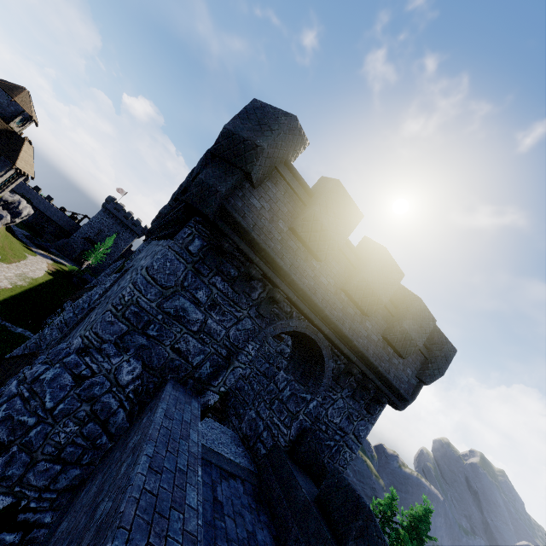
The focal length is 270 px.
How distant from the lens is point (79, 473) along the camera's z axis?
5680 mm

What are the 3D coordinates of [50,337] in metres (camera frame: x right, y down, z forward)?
(-9.69, 2.81, 11.91)

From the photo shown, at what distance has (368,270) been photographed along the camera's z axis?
26.2 ft

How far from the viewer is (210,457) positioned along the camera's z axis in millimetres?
6988

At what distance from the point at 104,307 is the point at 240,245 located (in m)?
3.77

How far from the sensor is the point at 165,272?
6.46 meters

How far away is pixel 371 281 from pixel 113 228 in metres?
72.9

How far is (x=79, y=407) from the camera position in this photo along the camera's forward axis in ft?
17.9

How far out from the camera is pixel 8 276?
103ft

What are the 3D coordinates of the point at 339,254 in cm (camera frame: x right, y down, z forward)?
(196, -54, 809)

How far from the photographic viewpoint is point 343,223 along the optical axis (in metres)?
7.39

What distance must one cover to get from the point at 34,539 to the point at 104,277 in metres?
28.5

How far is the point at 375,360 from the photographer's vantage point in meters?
9.26

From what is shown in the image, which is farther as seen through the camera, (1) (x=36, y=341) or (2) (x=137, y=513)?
(1) (x=36, y=341)

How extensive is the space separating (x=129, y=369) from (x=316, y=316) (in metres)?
4.99

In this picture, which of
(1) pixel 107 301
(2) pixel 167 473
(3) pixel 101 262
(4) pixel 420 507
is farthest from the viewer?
(3) pixel 101 262

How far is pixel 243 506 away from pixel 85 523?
409cm

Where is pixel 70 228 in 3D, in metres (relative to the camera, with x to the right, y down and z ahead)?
(-48.52, -10.73, 65.38)

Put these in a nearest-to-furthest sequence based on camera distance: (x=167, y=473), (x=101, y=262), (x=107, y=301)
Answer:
(x=167, y=473) → (x=107, y=301) → (x=101, y=262)

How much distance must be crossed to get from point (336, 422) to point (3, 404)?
8.82 metres

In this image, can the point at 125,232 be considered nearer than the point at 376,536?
No

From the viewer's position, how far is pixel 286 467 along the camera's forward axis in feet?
24.5

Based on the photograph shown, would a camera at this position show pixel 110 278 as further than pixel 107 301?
Yes
